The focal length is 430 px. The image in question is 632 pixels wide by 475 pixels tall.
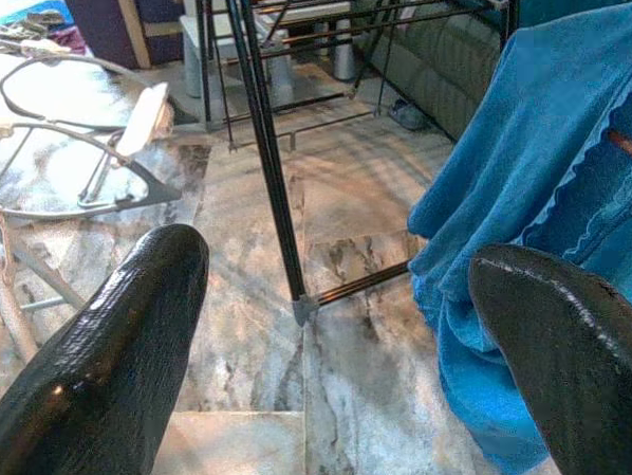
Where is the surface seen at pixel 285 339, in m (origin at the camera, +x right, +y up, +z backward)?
(-0.063, -0.220, -0.937)

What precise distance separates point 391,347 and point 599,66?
0.684 m

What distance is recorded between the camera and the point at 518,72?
18.23 inches

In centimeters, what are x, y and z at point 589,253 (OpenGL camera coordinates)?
(23.3, -1.3, -36.4)

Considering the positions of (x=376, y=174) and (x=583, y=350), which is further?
(x=376, y=174)

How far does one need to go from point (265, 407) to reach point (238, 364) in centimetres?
10.8

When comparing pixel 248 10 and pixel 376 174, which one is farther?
pixel 376 174

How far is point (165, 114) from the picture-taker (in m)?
1.191

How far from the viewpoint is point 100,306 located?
6.7cm

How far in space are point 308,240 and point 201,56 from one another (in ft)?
1.801

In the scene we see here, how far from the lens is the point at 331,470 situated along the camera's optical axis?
0.774m

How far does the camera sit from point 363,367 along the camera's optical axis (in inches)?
35.45

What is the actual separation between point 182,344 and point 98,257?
43.58 inches

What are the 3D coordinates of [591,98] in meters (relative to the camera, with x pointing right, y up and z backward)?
(0.244, 0.123, -0.378)

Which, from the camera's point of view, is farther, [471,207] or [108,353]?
[471,207]

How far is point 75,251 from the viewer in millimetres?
1081

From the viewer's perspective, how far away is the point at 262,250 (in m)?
1.094

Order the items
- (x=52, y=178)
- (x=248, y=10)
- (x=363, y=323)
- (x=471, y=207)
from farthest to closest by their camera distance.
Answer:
1. (x=52, y=178)
2. (x=363, y=323)
3. (x=248, y=10)
4. (x=471, y=207)

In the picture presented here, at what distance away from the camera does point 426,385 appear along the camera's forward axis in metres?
0.878

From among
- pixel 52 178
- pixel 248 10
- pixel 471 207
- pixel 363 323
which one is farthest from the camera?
pixel 52 178

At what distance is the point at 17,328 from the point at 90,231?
2.031 feet

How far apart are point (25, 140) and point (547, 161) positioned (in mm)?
1473

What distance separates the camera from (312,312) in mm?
980
